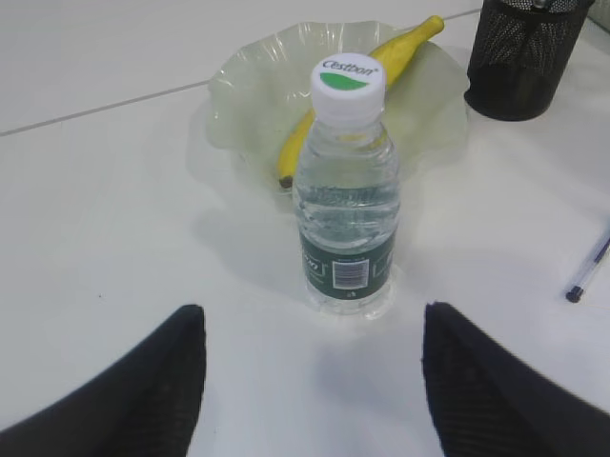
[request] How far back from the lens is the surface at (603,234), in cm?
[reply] 34.7
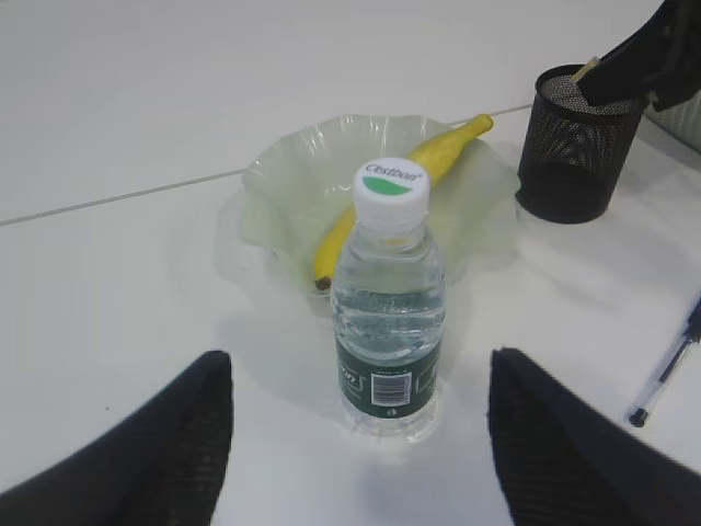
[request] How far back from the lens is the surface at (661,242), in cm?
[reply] 43.7
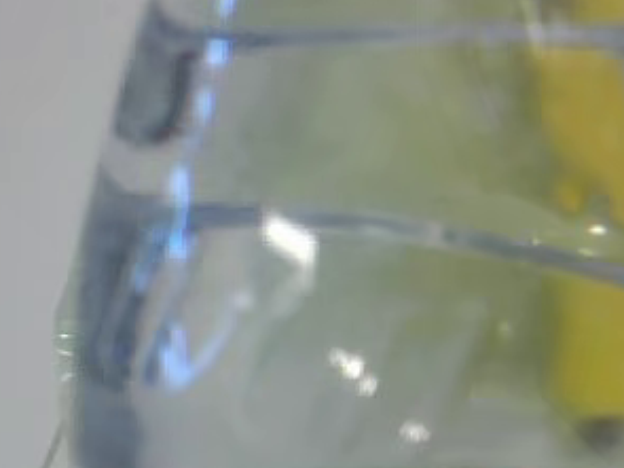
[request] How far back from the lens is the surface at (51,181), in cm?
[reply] 54.8
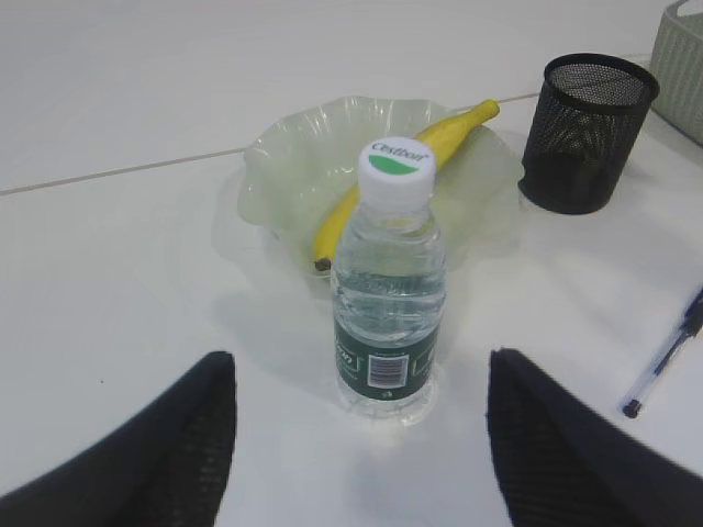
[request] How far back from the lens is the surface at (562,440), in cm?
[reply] 8.2
